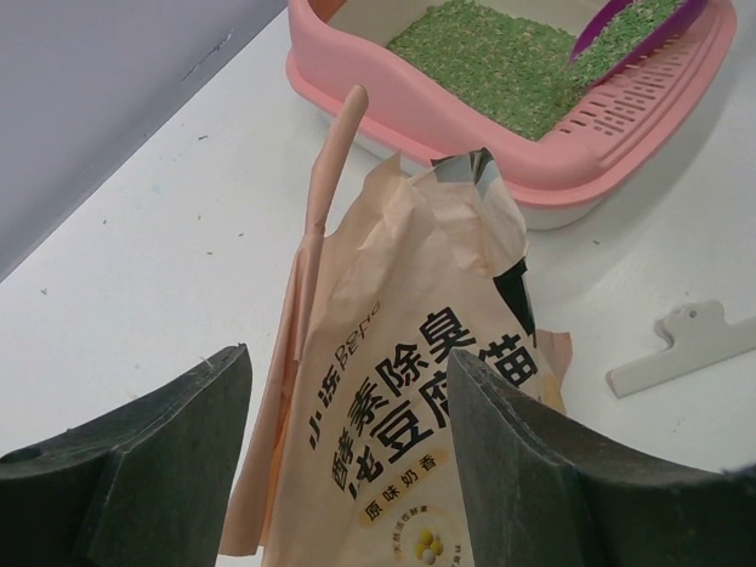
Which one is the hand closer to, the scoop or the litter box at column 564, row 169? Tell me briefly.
Nearer: the litter box
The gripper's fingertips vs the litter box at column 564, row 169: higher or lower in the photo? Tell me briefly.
In the photo, the gripper's fingertips appear lower than the litter box at column 564, row 169.
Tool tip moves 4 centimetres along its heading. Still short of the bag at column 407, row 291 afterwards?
Yes
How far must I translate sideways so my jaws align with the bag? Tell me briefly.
Maybe 2.2 centimetres right.
